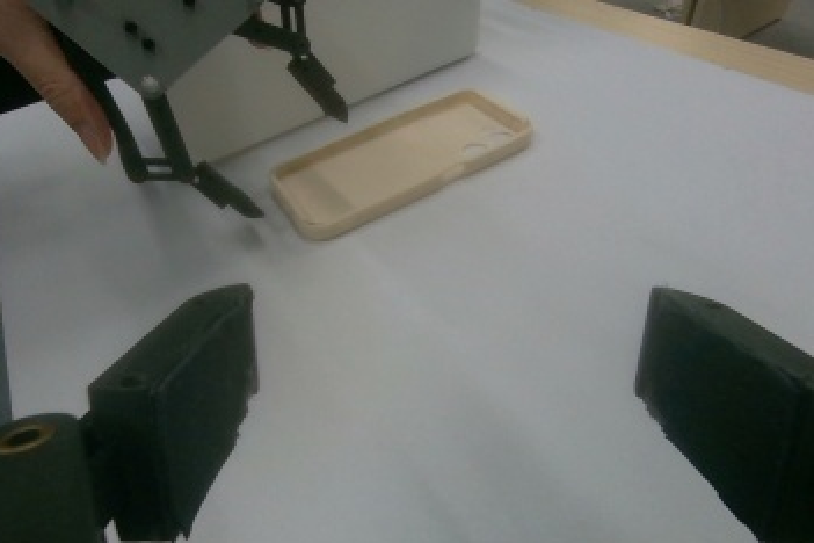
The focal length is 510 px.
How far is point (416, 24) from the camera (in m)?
0.383
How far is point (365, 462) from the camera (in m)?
0.205
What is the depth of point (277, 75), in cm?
34.8
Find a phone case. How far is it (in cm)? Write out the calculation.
Location: (402, 158)
Edge pixels: (284, 210), (515, 112)
Span in pixels = sqrt((515 - 284)**2 + (210 - 112)**2) = 251 px
Physical span ~ 17.6 cm
Depth = focal length * physical span / span in pixels = 510 * 17.6 / 251 = 35.8 cm
